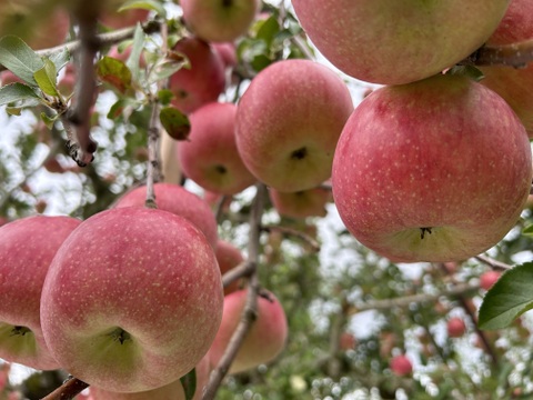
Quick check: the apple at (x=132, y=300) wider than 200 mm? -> No.
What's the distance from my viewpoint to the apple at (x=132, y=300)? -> Measured from the camera, the apple at (x=132, y=300) is 355 mm away.
